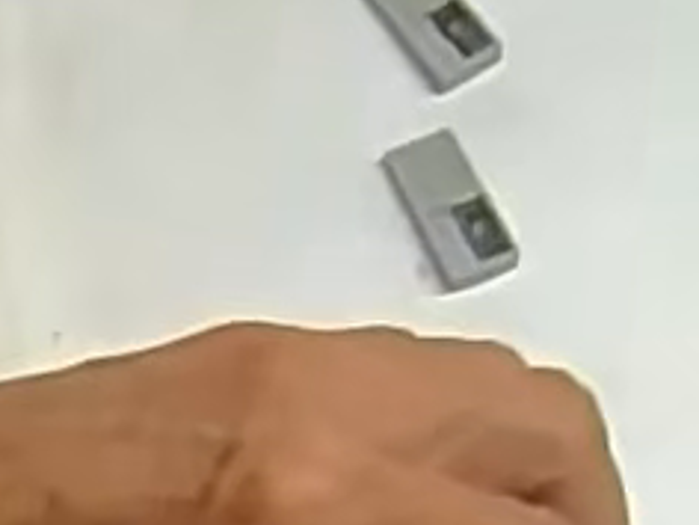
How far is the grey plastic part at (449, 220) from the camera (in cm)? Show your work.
Edge pixels: (417, 137), (489, 282)
Real span ≈ 2.8 cm
Span in the image = √((489 - 417)² + (282 - 137)²) = 162 px
Focal length ≈ 1920 px
Distance = focal length · real span / span in the image = 1920 · 2.8 / 162 = 33.2 cm
